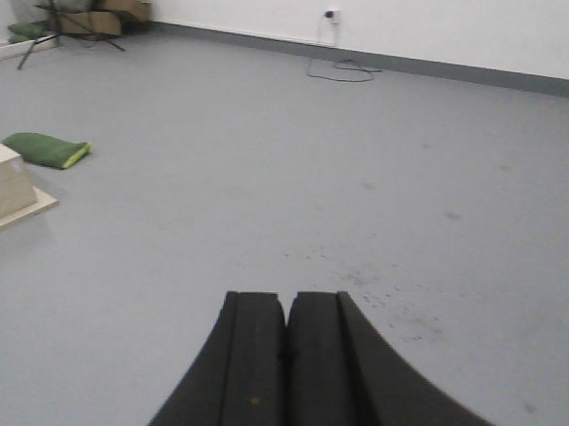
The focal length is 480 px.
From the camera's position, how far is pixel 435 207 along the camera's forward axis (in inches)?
72.56

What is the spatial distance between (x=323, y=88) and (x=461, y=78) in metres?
0.884

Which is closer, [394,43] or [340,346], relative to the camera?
[340,346]

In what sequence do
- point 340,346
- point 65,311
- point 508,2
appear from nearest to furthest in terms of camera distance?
1. point 340,346
2. point 65,311
3. point 508,2

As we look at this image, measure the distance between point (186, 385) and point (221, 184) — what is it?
79.85 inches

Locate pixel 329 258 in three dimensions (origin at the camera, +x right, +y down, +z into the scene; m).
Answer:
(0.153, 0.152, 1.630)

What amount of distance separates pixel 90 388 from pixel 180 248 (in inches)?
23.14

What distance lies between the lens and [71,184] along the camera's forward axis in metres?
2.213

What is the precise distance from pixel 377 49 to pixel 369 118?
0.988m

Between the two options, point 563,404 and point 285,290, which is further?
point 285,290

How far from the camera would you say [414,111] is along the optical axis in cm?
265.9

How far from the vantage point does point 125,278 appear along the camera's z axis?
1613 millimetres

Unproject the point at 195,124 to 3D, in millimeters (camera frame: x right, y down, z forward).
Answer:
(-502, -499, 2724)

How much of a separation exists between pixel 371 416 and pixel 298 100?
2.938 meters

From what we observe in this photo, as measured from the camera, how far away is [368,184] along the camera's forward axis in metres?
2.027

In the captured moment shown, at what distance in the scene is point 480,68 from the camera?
2.978 m

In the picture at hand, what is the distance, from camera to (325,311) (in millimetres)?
138

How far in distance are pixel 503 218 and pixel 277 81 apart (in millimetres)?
1948

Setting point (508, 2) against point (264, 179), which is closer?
point (264, 179)

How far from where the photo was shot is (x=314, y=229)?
1.776 metres

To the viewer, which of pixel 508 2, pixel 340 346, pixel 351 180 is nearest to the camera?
pixel 340 346

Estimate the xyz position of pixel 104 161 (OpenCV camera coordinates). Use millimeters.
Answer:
(-882, -252, 2389)

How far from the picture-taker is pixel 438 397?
3.98 inches
